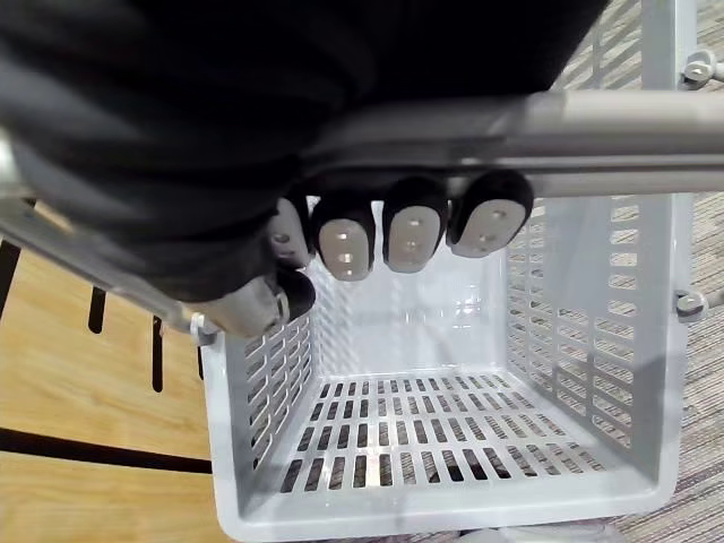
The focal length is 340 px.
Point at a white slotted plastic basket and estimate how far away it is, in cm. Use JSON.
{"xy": [501, 389], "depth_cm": 33.4}
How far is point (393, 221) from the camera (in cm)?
8.1
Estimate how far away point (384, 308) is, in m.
0.39
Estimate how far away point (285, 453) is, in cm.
25.7
